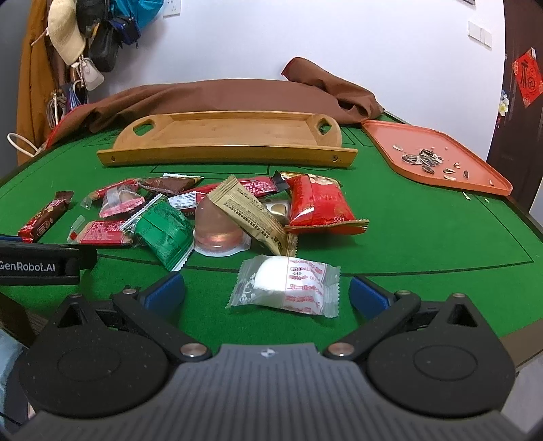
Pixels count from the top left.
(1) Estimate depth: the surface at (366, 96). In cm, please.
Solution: ~59.0 cm.
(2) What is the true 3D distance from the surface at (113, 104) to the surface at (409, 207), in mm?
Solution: ~653 mm.
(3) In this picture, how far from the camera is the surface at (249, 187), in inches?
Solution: ~8.6 in.
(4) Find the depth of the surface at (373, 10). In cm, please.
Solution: ~73.9 cm.
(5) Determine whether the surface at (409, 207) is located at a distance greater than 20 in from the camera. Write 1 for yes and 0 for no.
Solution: 0
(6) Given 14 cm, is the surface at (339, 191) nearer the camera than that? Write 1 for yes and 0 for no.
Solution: 0
